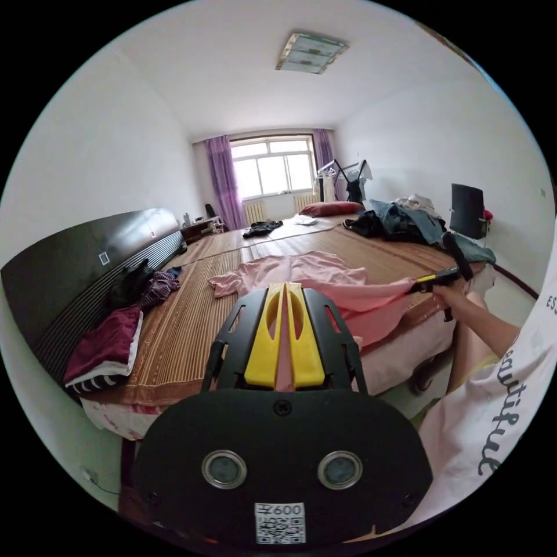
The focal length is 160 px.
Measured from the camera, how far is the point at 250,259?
1260mm

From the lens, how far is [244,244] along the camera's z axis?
1.647m

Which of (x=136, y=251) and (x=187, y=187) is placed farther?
(x=187, y=187)

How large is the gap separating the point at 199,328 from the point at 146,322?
1.407ft

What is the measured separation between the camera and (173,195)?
2527 millimetres

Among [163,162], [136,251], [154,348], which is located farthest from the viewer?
[163,162]

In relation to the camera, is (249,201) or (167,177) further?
(249,201)

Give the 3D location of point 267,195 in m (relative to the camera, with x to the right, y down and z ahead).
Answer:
(-0.499, -3.037, 5.080)

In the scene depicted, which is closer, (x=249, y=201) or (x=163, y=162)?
(x=163, y=162)

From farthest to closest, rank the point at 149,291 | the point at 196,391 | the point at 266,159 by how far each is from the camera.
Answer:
the point at 266,159 → the point at 149,291 → the point at 196,391

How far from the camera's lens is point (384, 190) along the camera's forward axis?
3.657 m

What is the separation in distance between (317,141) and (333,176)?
211.3cm

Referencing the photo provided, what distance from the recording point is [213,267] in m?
1.235

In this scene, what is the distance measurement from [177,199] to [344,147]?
545.6 centimetres

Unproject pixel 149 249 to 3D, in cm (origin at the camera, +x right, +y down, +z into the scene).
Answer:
(-155.8, -41.9, 153.3)

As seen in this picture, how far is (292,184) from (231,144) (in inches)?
100.27

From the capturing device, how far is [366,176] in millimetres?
3329

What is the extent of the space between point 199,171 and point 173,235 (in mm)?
3539

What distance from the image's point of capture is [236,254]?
1.431 m

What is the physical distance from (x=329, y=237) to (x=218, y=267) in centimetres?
99.9

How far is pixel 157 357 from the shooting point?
0.528 metres

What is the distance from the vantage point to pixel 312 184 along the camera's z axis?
526.0 cm

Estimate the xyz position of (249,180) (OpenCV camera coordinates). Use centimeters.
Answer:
(-109.1, -349.0, 477.4)
